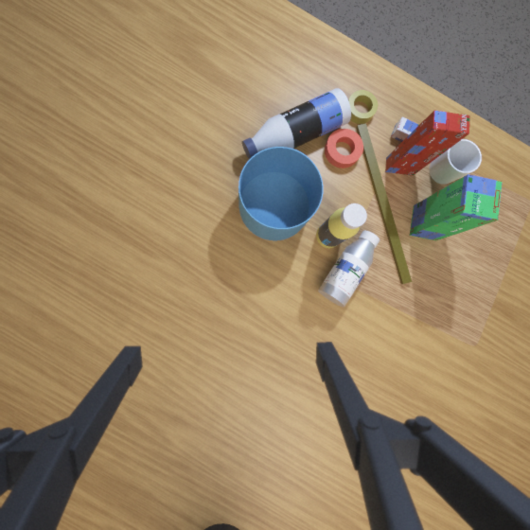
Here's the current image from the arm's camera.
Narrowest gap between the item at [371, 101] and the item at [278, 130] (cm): 1.6
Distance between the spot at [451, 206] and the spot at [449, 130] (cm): 9.8
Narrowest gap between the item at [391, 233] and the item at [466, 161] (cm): 8.7
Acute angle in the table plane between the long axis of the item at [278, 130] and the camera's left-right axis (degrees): 27
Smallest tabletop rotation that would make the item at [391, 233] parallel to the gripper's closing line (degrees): 77
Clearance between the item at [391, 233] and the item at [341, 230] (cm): 7.4
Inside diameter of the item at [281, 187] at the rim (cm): 11.4
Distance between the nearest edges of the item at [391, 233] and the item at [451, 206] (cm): 2.2
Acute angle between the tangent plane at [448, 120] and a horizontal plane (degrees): 0
